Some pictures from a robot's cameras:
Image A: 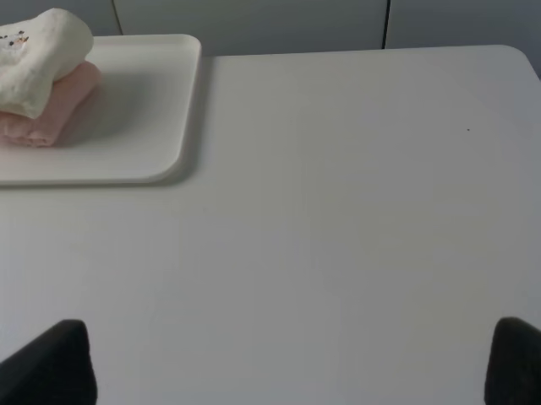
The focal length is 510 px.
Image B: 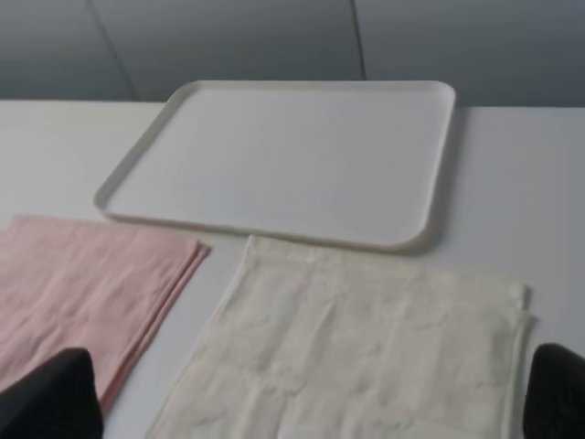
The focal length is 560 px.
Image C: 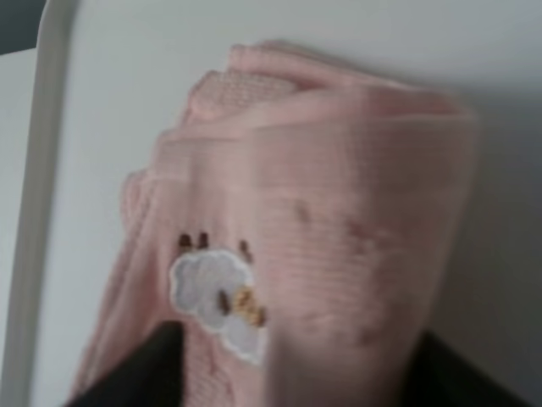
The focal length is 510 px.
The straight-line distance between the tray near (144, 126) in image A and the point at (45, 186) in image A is 127 mm.
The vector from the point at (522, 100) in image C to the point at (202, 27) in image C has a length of 125 mm.
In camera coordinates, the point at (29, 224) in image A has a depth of 478 mm.
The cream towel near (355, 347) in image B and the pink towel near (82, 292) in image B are 269 mm apart.
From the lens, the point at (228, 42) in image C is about 198 mm away.
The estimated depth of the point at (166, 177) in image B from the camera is 654 mm.
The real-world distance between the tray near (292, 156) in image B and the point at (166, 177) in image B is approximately 152 mm.
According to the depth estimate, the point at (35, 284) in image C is 275 mm from the camera.
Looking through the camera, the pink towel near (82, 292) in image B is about 534 mm away.
